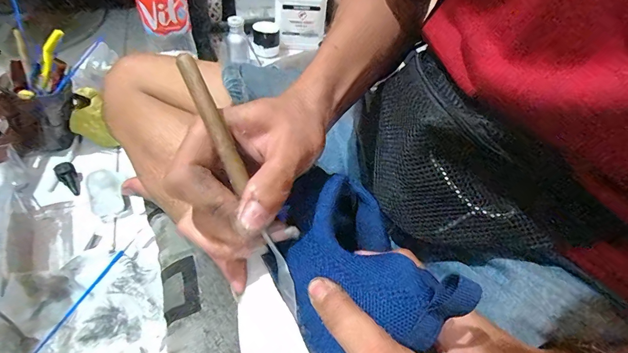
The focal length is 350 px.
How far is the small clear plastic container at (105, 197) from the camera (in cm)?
48.9
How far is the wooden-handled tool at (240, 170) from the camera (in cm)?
18.7
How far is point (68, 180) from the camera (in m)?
0.494
